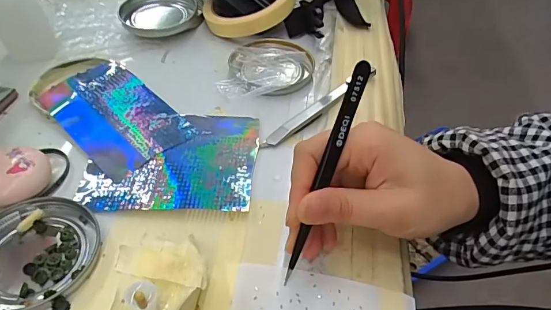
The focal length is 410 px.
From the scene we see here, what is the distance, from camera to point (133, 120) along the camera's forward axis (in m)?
0.334

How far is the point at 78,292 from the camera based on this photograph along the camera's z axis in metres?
0.239

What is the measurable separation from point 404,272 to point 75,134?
0.263 metres

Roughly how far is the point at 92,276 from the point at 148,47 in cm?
25.4

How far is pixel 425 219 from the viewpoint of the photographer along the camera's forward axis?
0.761ft

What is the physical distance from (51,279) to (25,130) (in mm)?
148

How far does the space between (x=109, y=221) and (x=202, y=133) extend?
0.327 feet

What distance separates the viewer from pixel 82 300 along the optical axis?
0.235 m

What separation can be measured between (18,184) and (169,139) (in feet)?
0.344

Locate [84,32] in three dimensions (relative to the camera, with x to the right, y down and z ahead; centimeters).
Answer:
(-19.7, -12.6, 43.7)

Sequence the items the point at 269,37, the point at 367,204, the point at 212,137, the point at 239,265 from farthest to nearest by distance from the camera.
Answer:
the point at 269,37 → the point at 212,137 → the point at 239,265 → the point at 367,204

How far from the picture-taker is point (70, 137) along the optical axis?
324 millimetres

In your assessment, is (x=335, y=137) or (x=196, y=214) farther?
(x=196, y=214)

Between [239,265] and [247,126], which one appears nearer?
[239,265]

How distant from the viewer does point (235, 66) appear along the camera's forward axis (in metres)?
0.383

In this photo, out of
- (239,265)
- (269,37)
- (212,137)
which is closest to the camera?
(239,265)

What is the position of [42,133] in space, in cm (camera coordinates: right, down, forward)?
(-18.4, -1.6, 33.1)

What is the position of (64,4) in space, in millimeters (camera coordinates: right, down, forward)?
(-235, -166, 476)

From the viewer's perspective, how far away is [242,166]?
1.009 ft

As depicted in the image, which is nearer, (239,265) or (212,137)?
(239,265)

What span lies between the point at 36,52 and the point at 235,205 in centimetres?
26.4

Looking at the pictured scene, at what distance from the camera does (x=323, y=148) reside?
231mm

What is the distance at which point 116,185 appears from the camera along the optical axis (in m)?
0.294
